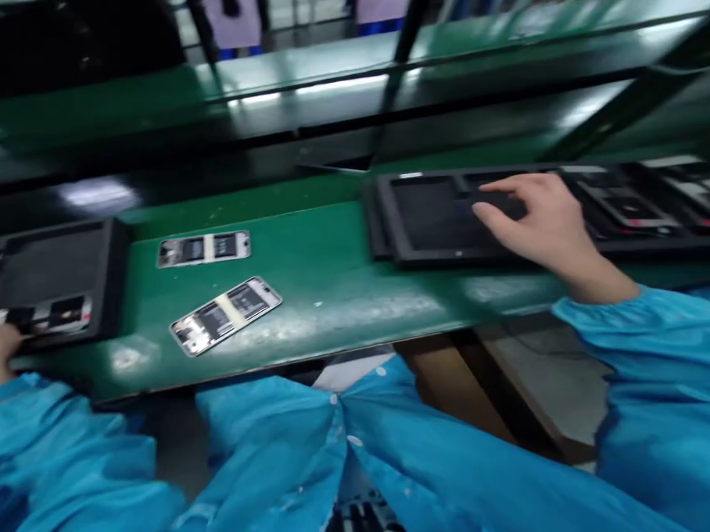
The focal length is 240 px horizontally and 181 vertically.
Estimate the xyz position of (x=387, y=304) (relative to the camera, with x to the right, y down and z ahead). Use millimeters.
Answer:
(42, 76, 393)

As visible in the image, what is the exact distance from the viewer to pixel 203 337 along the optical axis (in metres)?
0.322

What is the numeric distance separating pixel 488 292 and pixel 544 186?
20.4cm

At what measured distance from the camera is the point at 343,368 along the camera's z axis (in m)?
0.534

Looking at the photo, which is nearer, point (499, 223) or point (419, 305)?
point (499, 223)

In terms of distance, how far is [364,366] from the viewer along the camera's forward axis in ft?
1.753

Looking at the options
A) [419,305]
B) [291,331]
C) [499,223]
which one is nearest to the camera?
[499,223]

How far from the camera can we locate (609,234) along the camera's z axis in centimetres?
44.2

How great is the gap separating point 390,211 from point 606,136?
383 millimetres

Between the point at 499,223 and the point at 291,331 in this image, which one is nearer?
the point at 499,223

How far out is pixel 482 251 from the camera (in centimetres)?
39.8

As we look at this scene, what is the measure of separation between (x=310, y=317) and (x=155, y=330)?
0.831ft

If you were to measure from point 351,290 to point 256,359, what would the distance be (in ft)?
0.642

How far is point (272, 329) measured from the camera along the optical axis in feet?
1.146

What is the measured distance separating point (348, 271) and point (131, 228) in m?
0.451

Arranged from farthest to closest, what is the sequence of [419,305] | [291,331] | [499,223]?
1. [419,305]
2. [291,331]
3. [499,223]

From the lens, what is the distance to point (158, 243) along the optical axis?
38.4 centimetres

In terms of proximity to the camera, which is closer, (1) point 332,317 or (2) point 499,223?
(2) point 499,223

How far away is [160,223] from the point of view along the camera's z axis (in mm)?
417

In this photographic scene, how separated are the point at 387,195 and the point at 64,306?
589 mm

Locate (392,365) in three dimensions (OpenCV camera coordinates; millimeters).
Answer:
(68, 274, 547)

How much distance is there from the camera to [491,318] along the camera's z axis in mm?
460

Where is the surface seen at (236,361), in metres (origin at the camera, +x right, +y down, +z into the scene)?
(-0.170, 0.185, 0.321)
